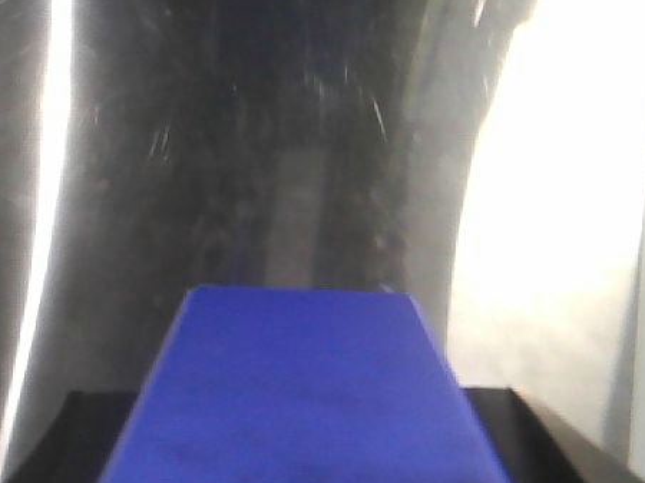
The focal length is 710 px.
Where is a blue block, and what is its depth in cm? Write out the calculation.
Location: (304, 463)
Edge pixels: (115, 450), (492, 450)
Span in the image = 492 - 115 = 377 px
True span ≈ 4.0 cm
Distance from the camera = focal length · true span / span in the image = 710 · 4.0 / 377 = 7.5 cm
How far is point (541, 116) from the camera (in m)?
0.257
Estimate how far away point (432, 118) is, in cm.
25.5
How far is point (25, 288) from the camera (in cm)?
23.8
